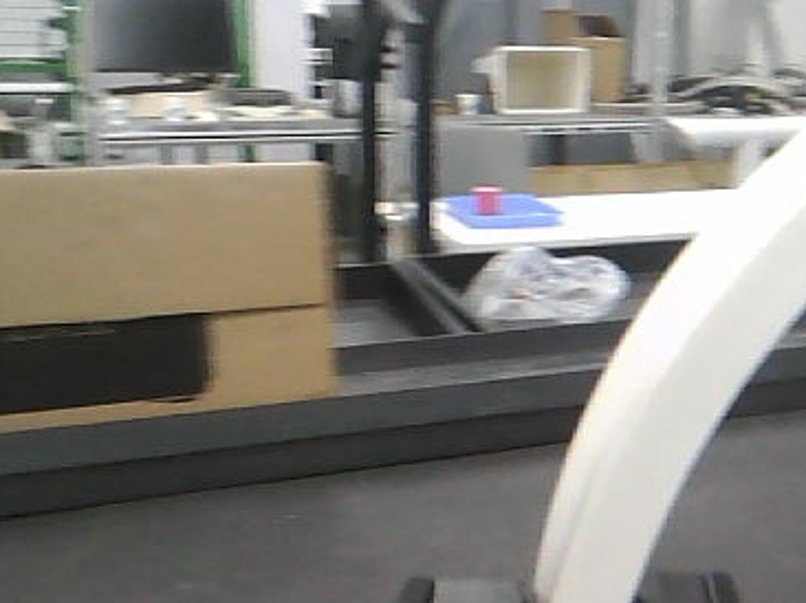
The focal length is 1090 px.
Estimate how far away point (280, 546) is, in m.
0.878
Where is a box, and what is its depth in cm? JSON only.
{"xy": [56, 298], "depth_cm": 88.7}
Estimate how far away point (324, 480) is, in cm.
99.3
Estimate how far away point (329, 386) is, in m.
0.987
